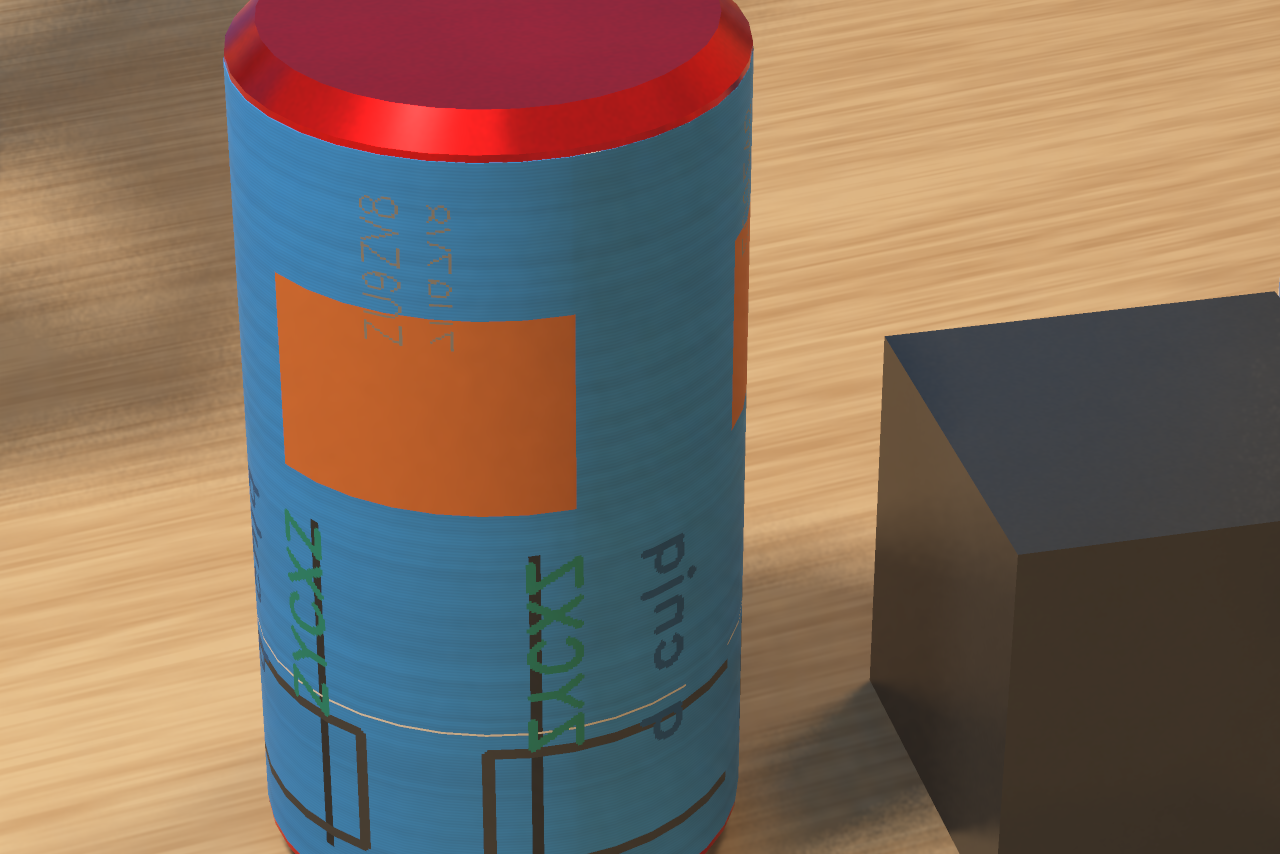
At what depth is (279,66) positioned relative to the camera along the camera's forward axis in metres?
0.435

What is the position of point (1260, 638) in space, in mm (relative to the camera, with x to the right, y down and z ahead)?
(82, 28, 474)

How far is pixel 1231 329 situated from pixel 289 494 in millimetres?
139

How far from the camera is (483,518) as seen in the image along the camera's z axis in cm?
44.8

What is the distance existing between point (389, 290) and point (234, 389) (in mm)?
182

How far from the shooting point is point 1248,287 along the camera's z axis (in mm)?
643

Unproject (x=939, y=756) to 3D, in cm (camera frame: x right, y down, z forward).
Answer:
(4.2, 4.6, 50.5)

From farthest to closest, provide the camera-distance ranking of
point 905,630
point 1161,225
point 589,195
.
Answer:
point 1161,225
point 905,630
point 589,195

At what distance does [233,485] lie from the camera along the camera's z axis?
1.917ft

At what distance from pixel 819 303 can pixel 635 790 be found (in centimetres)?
17.9

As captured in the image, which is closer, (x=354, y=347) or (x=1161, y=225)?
(x=354, y=347)

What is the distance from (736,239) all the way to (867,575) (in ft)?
0.398

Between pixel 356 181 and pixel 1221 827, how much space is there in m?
0.153

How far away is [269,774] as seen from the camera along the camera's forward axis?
0.498 m

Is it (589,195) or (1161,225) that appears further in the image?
(1161,225)

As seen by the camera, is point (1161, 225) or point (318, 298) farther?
point (1161, 225)

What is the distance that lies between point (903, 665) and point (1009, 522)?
58 mm

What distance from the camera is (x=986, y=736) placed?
1.579 feet

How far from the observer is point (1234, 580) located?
0.469m

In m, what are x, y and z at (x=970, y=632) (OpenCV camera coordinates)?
(0.044, 0.027, 0.483)

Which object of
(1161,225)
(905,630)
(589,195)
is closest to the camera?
(589,195)

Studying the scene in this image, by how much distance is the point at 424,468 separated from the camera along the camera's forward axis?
445 millimetres

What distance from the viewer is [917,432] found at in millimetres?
497
